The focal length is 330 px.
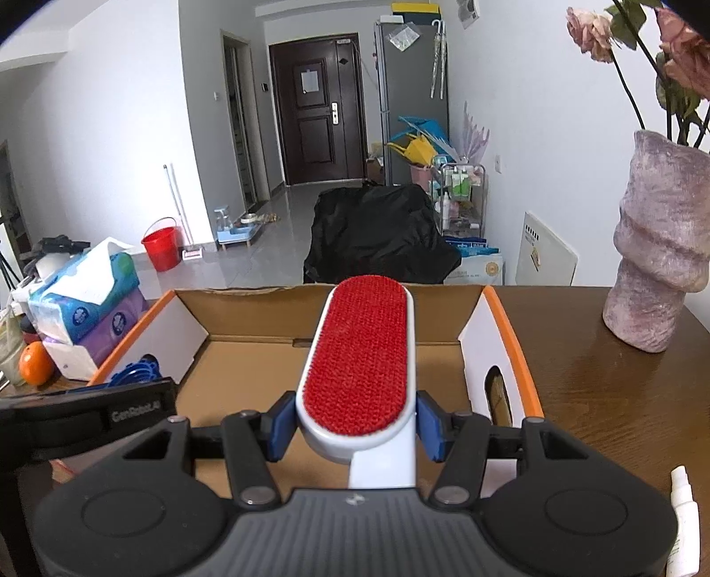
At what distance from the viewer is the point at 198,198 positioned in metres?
2.317

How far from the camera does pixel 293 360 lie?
32.7 centimetres

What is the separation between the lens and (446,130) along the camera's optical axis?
2.329 m

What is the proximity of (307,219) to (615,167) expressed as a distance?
108.79 inches

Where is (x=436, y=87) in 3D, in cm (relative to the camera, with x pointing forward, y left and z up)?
(213.8, -65.0, 189.6)

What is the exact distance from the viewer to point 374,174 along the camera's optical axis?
3831 mm

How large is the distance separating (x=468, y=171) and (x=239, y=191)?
2.358 metres

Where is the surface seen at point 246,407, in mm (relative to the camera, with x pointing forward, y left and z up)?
(280, 99, -78)

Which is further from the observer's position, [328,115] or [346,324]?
[328,115]

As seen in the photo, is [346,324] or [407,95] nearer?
[346,324]

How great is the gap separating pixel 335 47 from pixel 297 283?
11.418ft

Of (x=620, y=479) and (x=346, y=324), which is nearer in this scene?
(x=620, y=479)

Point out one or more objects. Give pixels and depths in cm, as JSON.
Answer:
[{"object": "red-faced brush", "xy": [360, 355], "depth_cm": 14.8}]

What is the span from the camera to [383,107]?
7.495 feet

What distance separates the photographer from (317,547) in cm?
4.3

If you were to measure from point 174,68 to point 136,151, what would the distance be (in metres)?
0.765

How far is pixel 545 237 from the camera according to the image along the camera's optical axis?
1.016 metres

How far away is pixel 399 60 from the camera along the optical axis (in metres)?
2.016
